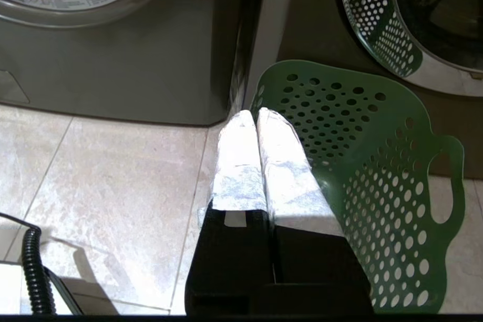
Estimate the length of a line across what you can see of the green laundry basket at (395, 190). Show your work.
Physical size ≈ 34.6 cm
Opposite edges: (316, 63), (446, 271)
Size in pixels = √((446 − 316)² + (271 − 63)²) = 245 px
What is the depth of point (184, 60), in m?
0.643
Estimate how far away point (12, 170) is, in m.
0.741
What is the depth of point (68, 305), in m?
0.411
